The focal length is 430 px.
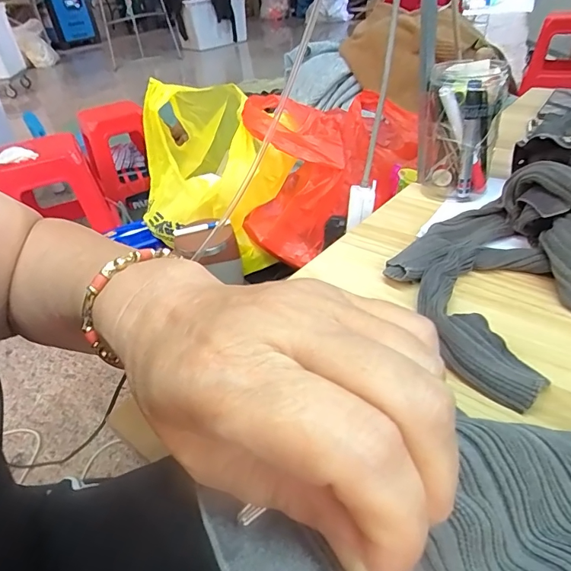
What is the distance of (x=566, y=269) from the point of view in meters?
0.379

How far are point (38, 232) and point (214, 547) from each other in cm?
23.8

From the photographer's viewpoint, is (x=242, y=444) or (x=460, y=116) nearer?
(x=242, y=444)

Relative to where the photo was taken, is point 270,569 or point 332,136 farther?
point 332,136

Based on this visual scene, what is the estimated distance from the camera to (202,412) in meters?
0.108

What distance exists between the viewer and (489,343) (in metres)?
0.326

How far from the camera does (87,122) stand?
6.248ft

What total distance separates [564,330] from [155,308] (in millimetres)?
349

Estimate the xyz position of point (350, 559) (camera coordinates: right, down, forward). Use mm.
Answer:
(15, 65, 103)

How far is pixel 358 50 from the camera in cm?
88.1

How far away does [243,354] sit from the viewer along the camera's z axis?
108 mm

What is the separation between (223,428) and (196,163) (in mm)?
807

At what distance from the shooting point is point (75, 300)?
21.7cm

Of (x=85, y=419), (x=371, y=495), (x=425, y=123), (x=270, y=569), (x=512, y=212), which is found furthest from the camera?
(x=85, y=419)

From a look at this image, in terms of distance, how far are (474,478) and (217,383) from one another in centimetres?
10.8

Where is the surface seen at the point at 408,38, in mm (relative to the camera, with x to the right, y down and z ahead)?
(238, -478, 836)

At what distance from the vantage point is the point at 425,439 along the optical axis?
0.321 feet

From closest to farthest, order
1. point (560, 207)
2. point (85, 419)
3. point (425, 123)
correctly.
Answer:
point (560, 207)
point (425, 123)
point (85, 419)

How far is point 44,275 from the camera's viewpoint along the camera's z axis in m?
0.247

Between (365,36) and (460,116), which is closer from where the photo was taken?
(460,116)

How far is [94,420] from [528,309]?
3.854ft

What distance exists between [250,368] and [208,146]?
78.9 centimetres

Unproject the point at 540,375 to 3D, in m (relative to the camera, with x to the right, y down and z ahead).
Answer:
(0.187, 0.066, 0.318)
